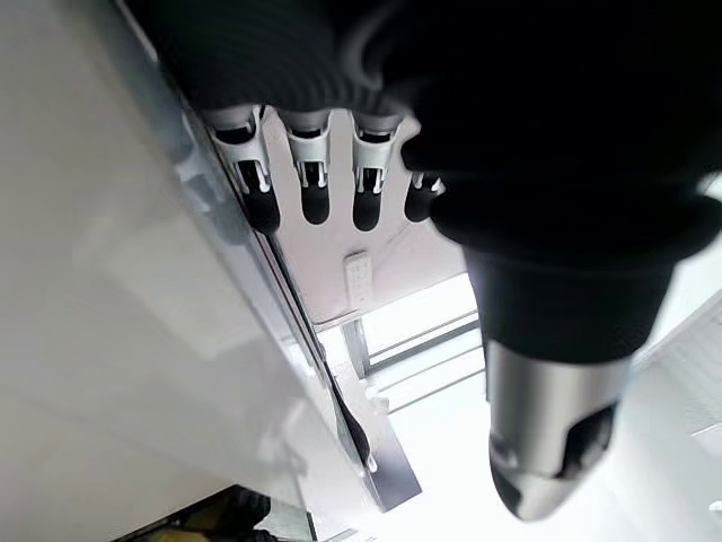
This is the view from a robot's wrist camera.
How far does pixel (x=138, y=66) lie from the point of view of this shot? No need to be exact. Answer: 0.06 meters
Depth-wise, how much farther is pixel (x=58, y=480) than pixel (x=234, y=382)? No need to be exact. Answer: 0.05 meters
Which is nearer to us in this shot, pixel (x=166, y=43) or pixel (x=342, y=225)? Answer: pixel (x=166, y=43)
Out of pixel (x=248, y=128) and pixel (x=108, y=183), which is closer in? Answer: pixel (x=108, y=183)
